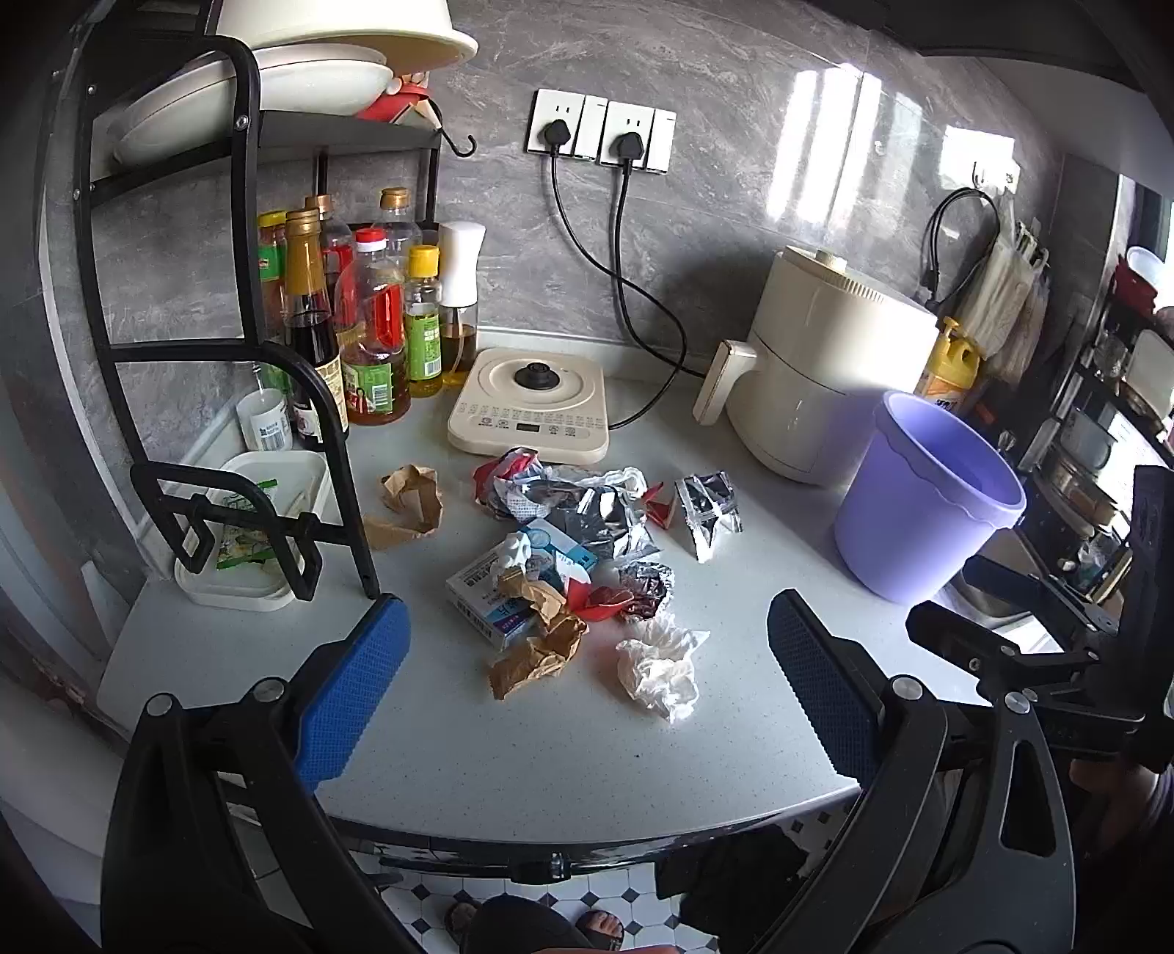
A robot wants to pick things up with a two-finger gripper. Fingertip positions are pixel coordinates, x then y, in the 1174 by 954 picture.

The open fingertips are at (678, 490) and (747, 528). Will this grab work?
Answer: Yes

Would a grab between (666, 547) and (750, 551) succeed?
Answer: No

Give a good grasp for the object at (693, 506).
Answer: [[660, 501], [742, 507]]

